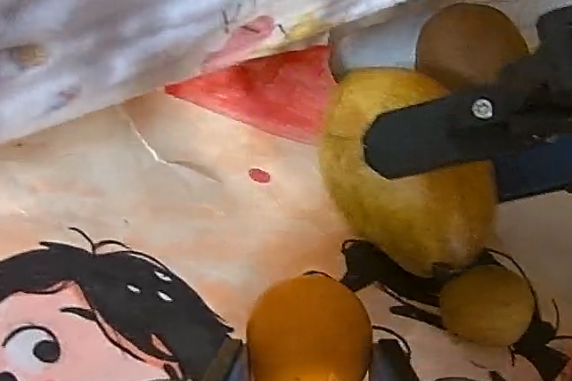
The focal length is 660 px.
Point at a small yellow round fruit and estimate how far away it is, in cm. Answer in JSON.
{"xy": [486, 306], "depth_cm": 19.3}
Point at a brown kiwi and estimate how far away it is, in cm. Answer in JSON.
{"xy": [469, 44], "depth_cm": 26.4}
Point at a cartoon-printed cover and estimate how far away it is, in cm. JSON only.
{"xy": [90, 293], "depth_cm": 17.0}
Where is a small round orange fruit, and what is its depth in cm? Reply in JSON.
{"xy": [310, 337], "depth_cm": 14.3}
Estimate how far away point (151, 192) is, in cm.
19.9
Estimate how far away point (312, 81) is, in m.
0.256
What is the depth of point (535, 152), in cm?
21.6
